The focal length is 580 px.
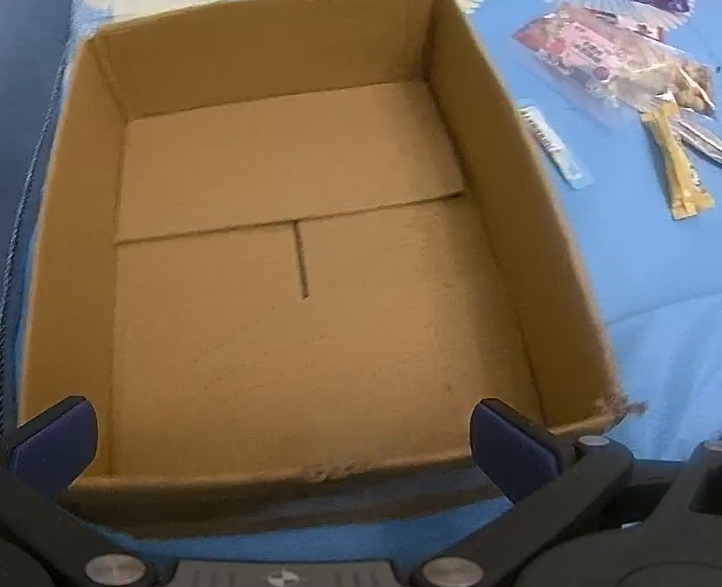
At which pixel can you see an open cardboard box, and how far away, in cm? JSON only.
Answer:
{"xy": [304, 227], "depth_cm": 40.4}

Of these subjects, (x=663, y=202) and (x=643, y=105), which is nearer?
(x=663, y=202)

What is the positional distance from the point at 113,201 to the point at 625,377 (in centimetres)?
39.4

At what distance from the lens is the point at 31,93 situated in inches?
16.95

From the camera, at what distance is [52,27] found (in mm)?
478

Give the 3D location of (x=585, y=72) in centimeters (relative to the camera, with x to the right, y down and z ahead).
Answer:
(21.7, -20.2, 48.5)

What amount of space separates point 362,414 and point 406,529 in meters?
0.078

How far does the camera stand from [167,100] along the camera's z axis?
1.453 ft

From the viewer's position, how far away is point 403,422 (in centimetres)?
33.8

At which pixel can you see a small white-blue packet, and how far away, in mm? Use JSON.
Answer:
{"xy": [554, 146], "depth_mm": 467}

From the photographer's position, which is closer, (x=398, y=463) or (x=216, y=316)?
(x=398, y=463)

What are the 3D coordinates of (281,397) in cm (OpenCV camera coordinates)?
(-4.7, 6.3, 34.4)

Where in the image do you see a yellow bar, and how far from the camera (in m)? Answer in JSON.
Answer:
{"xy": [678, 169], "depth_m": 0.434}

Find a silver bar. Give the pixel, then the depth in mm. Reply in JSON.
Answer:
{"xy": [716, 146], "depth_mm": 460}

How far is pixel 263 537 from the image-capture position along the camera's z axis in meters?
0.330

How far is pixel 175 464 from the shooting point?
1.049 feet

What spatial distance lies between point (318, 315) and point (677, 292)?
0.276 meters

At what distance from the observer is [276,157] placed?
1.425ft

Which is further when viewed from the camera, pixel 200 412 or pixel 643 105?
pixel 643 105

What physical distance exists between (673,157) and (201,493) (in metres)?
0.448

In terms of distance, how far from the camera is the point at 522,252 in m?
0.343
